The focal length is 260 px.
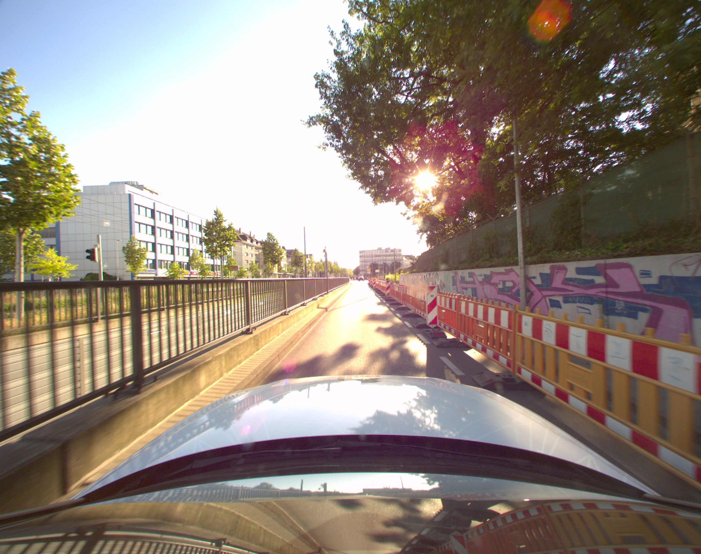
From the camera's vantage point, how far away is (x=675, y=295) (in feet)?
13.2

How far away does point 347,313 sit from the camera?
425 inches

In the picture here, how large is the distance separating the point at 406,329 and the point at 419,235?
45.3 m

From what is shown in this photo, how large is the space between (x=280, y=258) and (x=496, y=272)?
21744mm

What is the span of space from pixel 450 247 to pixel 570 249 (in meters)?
10.8

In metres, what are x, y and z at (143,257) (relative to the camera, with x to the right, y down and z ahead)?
(-21.58, -1.83, 26.66)

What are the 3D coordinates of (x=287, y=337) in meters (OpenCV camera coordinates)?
(-1.53, 1.39, 5.92)

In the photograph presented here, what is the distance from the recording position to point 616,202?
660cm

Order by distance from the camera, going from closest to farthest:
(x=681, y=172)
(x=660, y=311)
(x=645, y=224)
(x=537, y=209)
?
1. (x=660, y=311)
2. (x=681, y=172)
3. (x=645, y=224)
4. (x=537, y=209)

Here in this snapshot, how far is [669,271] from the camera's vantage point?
4076 mm

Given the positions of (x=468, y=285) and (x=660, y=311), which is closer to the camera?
(x=660, y=311)

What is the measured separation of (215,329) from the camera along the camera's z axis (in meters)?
3.80

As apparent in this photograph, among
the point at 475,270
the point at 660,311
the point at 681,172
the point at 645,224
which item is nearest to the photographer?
the point at 660,311

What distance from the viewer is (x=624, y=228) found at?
636cm

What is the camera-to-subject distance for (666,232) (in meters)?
5.39

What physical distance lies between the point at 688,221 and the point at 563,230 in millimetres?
3109

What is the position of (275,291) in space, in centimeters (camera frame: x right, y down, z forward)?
(-200, 39, 656)

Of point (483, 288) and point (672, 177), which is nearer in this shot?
point (672, 177)

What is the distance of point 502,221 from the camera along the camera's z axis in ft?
39.1

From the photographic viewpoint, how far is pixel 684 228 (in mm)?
5190

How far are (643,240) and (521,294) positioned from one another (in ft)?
9.72

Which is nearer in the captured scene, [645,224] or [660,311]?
[660,311]

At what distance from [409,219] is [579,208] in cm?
1722
